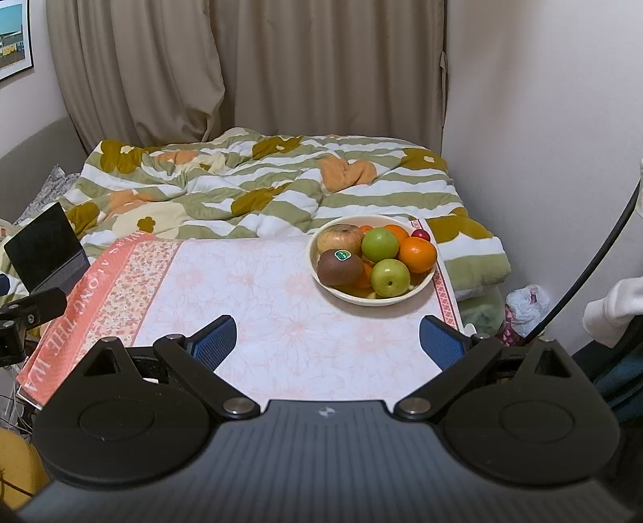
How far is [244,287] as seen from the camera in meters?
0.447

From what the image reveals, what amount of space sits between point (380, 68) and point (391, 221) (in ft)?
3.758

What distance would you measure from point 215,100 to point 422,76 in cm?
102.2

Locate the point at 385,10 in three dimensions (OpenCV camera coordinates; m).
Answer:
(0.280, -1.120, 1.075)

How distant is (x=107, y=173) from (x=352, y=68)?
1.236 metres

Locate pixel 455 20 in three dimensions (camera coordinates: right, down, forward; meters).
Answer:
(0.568, -1.003, 0.952)

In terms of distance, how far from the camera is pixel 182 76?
1.152 meters

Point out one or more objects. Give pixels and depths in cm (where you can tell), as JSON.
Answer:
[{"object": "tablecloth", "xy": [281, 306], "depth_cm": 42.0}, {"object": "small red fruit", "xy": [421, 234]}, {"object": "yellowish-red apple", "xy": [340, 238], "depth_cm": 43.0}]

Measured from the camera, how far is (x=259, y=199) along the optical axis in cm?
93.0

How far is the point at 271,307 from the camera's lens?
1.375 ft

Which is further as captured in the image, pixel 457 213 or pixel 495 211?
pixel 495 211

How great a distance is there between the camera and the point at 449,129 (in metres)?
1.276

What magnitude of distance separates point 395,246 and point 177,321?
334 millimetres

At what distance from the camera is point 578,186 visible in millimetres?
534

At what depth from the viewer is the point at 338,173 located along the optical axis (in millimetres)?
1033

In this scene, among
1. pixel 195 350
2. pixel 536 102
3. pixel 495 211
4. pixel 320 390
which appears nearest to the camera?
pixel 195 350

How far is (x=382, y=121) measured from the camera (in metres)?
1.489

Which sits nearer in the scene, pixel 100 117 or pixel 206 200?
pixel 206 200
